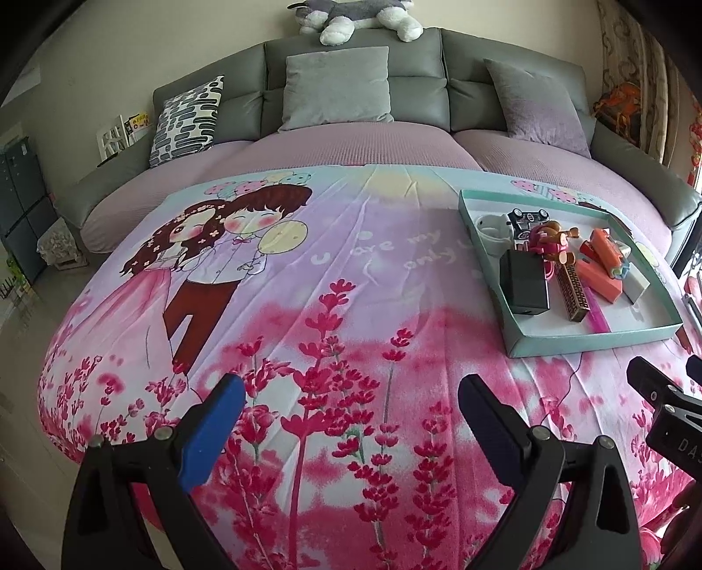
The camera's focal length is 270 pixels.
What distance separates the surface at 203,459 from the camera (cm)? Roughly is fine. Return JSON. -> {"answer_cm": 7}
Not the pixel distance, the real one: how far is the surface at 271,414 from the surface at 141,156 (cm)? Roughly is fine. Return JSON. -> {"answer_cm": 157}
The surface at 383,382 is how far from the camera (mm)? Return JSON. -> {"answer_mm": 181}
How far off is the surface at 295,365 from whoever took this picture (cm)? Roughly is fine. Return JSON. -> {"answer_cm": 20}
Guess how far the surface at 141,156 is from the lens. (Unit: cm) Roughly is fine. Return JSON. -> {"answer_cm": 95}
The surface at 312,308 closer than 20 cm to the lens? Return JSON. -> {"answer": false}
